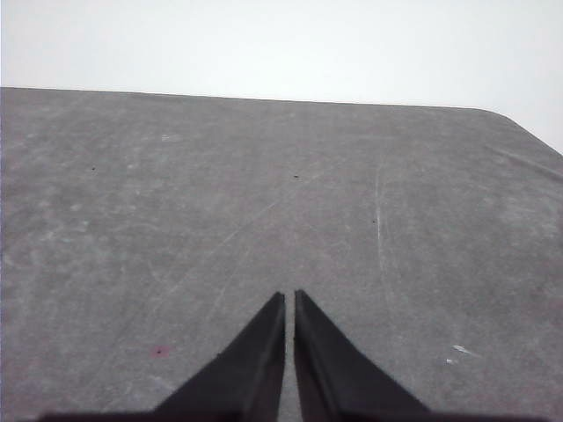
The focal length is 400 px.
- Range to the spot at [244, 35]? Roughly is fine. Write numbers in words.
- Sixty-four centimetres.
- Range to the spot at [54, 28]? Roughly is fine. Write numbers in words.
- Sixty-four centimetres.
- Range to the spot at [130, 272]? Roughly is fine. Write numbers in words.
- Thirty-one centimetres.
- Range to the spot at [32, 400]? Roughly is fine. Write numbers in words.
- Twenty-one centimetres.
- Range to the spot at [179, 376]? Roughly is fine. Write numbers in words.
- Twenty-three centimetres.
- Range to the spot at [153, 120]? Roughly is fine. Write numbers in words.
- Fifty-nine centimetres.
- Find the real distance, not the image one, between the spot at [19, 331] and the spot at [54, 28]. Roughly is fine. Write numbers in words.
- Fifty-seven centimetres.
